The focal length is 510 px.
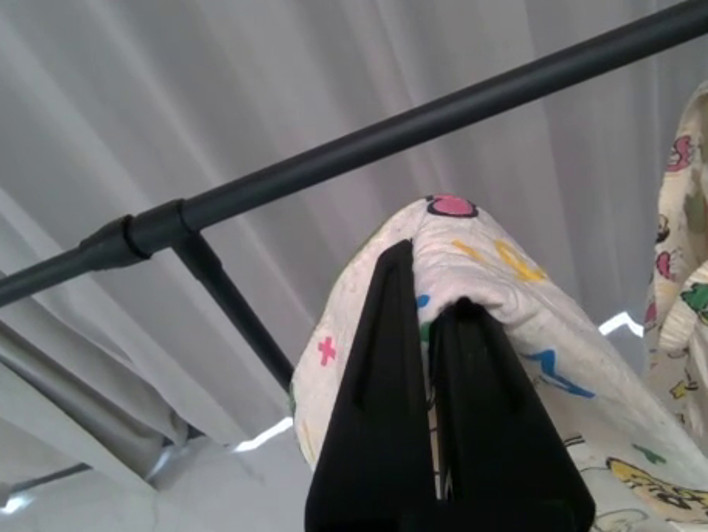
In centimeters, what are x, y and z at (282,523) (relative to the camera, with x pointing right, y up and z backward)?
(-19.9, -72.5, -140.5)

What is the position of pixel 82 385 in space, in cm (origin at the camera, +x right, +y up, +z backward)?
(-78.8, -34.9, -148.2)

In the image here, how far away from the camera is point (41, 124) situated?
95.4 cm

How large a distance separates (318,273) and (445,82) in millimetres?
534

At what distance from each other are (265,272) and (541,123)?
701 millimetres

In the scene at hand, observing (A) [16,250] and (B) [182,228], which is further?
(A) [16,250]

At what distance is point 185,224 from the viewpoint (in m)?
0.366

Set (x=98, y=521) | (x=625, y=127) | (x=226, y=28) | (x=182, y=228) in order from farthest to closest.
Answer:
(x=98, y=521)
(x=625, y=127)
(x=226, y=28)
(x=182, y=228)

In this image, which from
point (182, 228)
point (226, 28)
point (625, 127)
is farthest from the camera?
point (625, 127)

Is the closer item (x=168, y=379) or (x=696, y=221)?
(x=696, y=221)

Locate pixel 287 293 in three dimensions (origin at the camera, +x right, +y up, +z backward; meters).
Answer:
(-0.164, -0.071, -1.259)

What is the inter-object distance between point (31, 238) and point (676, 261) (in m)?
1.175

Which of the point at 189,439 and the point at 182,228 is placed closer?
the point at 182,228

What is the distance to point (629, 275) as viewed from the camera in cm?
130.4

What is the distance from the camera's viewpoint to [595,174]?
1113mm

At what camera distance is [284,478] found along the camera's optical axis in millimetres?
1505

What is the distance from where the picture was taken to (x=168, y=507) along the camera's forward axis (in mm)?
1590

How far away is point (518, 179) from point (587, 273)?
38.5cm

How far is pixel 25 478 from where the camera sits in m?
1.776

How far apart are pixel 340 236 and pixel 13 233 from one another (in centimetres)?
71.0

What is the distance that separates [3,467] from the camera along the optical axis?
172.2cm

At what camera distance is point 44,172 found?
3.332 feet

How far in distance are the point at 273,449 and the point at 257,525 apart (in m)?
0.225
